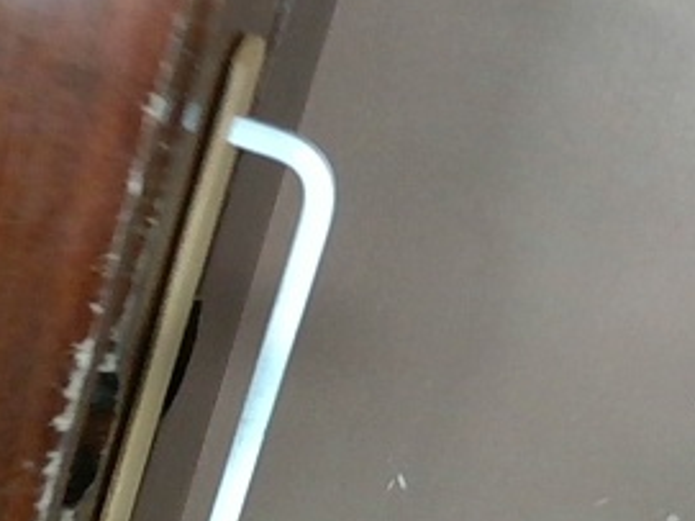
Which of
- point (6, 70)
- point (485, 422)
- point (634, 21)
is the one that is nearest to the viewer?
point (6, 70)

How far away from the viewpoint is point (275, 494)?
1.453 feet

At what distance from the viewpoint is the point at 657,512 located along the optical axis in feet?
1.396

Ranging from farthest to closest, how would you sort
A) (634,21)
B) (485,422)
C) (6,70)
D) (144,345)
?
1. (485,422)
2. (634,21)
3. (144,345)
4. (6,70)

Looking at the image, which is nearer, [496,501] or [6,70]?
[6,70]

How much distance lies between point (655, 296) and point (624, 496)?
3.54 inches

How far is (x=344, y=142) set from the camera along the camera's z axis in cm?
41.5

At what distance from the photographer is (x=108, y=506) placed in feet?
0.858

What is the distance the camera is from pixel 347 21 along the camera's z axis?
40.7 cm

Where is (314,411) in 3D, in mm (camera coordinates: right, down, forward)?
(-13, 65, 435)

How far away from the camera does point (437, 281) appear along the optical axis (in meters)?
0.420

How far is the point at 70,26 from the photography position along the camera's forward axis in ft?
0.663

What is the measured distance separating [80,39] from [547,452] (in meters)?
0.293

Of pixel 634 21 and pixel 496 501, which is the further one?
pixel 496 501

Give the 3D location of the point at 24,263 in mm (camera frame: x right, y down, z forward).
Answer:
(-64, 0, 211)

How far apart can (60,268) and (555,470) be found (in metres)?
0.278

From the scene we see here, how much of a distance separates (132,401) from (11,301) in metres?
0.054

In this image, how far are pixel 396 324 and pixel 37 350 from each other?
0.227 m

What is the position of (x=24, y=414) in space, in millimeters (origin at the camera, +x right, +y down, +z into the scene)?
(-65, 31, 216)

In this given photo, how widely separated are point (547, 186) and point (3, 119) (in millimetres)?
252

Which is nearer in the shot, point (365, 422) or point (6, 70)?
point (6, 70)

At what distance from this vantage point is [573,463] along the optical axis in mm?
426

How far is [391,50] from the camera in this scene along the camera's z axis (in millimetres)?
406
